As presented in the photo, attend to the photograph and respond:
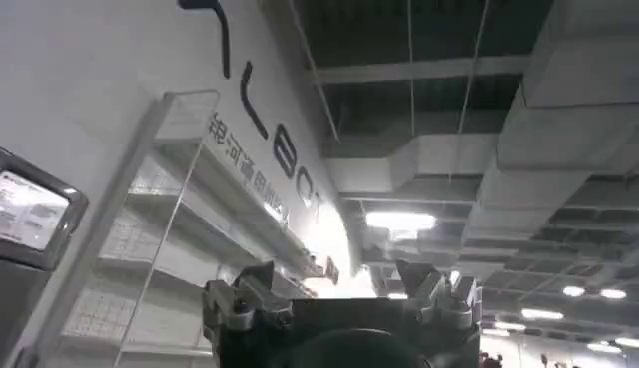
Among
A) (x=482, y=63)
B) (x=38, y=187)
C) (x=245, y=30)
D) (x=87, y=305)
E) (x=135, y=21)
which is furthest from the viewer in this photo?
(x=482, y=63)

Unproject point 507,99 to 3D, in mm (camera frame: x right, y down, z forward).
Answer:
(2590, -1276, 4611)

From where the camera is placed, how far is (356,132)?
5438mm

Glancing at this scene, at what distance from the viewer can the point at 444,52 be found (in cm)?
371.6

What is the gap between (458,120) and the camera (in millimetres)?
4971

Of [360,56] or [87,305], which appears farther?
[360,56]

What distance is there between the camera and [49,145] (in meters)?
1.31

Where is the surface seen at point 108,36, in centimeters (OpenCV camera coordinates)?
(-102.6, -73.2, 155.9)

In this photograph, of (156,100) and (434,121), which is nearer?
(156,100)

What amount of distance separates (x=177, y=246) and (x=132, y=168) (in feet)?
1.97

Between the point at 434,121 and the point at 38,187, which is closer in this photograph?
the point at 38,187

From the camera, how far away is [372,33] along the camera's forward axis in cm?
406.2

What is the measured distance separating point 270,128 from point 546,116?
126.33 inches

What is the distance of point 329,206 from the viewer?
5.79 metres

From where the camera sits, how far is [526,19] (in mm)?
3590

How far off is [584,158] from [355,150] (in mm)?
3152

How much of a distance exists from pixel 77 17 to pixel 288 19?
8.579 feet

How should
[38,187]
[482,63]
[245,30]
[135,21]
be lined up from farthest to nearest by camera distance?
1. [482,63]
2. [245,30]
3. [135,21]
4. [38,187]

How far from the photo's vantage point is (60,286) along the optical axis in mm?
1339

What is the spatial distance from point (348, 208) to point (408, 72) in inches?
147.55

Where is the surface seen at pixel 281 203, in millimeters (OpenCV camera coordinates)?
(-475, 144, 3717)

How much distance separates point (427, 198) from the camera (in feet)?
20.55

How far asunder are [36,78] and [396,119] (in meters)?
4.74
